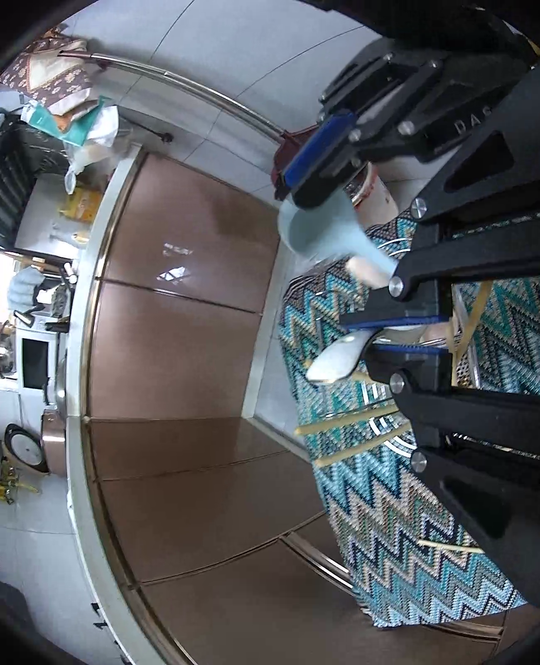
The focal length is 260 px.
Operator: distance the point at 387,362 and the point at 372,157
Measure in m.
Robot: around 0.090 metres
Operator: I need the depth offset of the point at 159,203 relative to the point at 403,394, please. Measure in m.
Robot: around 0.604 metres
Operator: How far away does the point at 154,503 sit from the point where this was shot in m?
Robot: around 0.417 metres
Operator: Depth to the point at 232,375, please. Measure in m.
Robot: around 1.009 metres
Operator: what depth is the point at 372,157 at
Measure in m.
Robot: around 0.089 metres
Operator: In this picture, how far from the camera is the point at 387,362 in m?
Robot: around 0.086 metres
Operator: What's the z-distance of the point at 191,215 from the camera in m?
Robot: around 0.766 metres
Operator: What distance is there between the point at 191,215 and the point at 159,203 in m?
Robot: around 0.124 metres
